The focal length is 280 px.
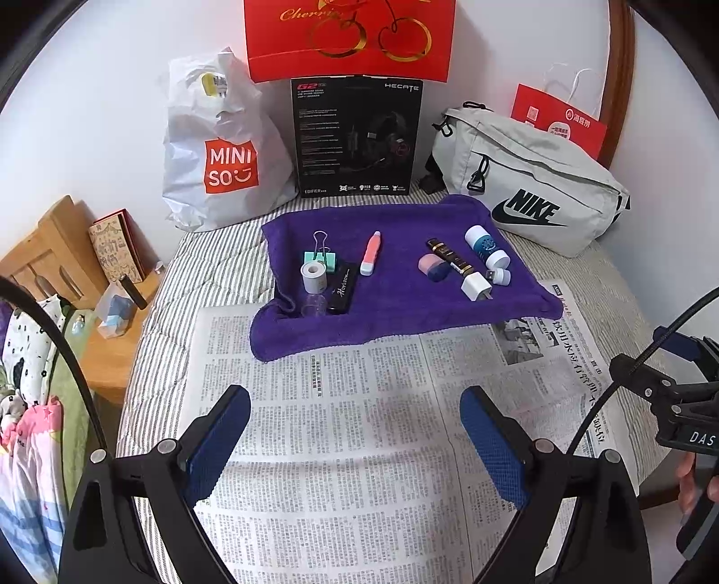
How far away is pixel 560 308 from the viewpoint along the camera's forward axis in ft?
1.018

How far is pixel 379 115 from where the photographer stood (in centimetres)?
36.5

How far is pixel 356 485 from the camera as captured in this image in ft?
0.673

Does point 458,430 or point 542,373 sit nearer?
point 458,430

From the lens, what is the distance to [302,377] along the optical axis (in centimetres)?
27.6

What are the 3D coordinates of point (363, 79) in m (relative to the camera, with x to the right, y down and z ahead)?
(0.012, -0.357, 0.312)

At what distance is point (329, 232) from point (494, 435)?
373mm

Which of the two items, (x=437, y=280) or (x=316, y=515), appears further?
(x=437, y=280)

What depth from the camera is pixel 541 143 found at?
13.03 inches

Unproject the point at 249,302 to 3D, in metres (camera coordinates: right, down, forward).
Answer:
(-0.137, -0.012, 0.338)

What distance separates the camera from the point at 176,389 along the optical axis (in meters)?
0.259

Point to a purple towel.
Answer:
(396, 309)

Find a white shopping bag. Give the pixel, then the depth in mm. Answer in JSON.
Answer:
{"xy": [215, 152], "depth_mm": 320}

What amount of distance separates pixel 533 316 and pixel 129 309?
82.7 centimetres

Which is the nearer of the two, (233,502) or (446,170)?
(233,502)

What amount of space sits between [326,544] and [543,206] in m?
0.544

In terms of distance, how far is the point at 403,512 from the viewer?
0.620 feet

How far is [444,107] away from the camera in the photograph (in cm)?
42.0

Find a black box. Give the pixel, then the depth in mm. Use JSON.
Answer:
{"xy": [357, 134], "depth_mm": 392}

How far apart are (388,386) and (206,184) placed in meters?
0.387
